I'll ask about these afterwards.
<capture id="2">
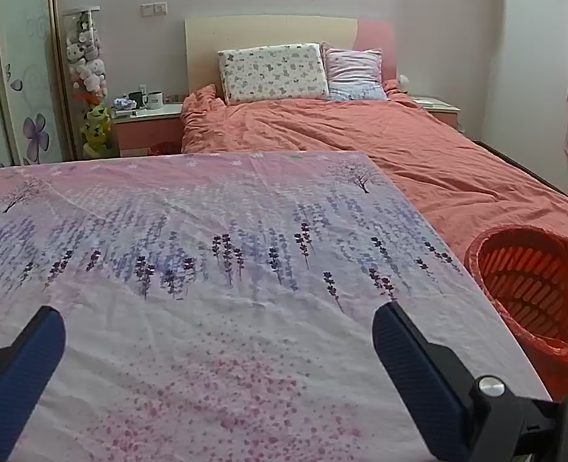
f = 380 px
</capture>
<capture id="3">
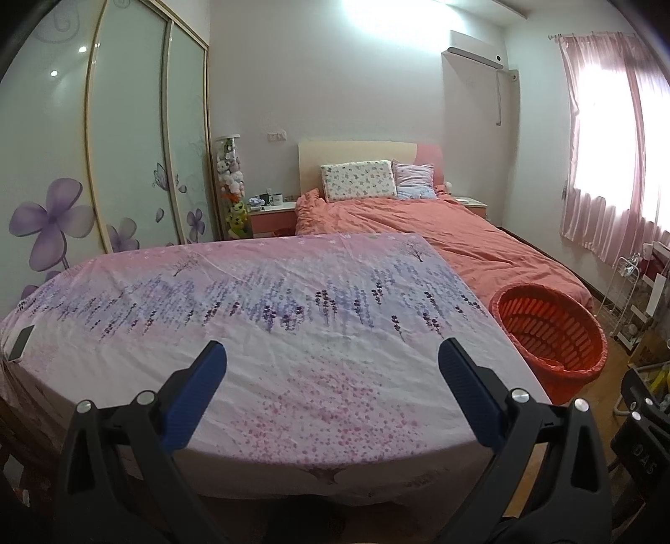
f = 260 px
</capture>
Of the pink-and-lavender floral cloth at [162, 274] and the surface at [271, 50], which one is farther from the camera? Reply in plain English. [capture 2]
Probably the surface at [271, 50].
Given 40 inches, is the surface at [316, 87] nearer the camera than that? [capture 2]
no
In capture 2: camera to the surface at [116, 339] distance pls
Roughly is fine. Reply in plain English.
The depth is 11 inches.
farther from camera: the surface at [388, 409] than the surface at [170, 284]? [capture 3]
no
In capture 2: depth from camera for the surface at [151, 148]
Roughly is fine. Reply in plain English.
Roughly 82 inches from the viewpoint.
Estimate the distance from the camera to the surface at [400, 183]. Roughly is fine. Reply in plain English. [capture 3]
It's roughly 89 inches from the lens.
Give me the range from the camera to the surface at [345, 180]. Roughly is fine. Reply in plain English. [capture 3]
The depth is 85 inches.
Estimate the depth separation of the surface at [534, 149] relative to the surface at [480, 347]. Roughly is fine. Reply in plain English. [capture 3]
By about 68 inches.
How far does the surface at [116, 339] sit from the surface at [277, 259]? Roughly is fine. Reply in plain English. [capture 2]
It comes to 7 inches.
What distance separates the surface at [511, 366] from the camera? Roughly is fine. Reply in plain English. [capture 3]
About 10 inches from the camera.
